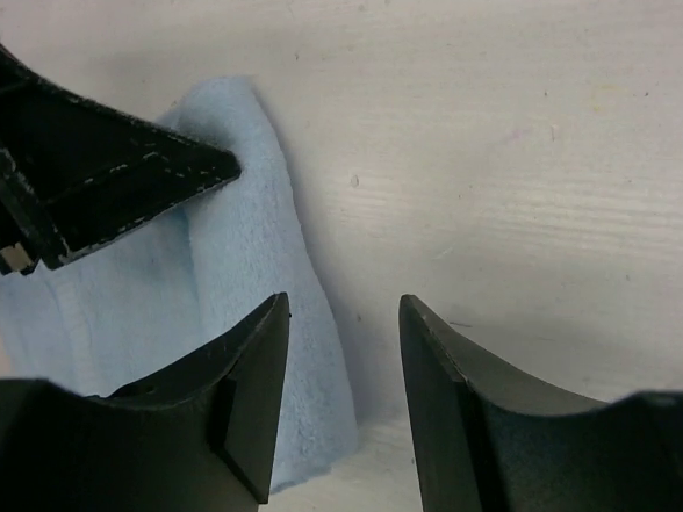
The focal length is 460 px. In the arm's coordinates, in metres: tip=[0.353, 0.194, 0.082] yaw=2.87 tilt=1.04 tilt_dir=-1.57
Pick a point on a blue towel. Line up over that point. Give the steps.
Blue towel: pixel (91, 325)
Spot straight below the gripper: (403, 303)
Offset right in the picture: about -0.196 m
Offset up in the picture: about -0.015 m
Picture right, in the arm's axes = (cos(yaw), sin(yaw)) = (cos(2.87), sin(2.87)) = (-0.963, 0.268)
Picture up, in the arm's axes = (-sin(yaw), cos(yaw)) = (-0.268, -0.963)
Move = offset right * picture right + offset up * picture up = -0.196 * (-0.963, 0.268) + (-0.015) * (-0.268, -0.963) = (0.193, -0.038) m
New position = tip + move = (0.353, 0.194) + (0.193, -0.038) = (0.546, 0.156) m
Length of the move = sqrt(0.193^2 + (-0.038)^2) = 0.197 m
Already lined up (within 0.02 m)? 0.197 >= 0.02, so no
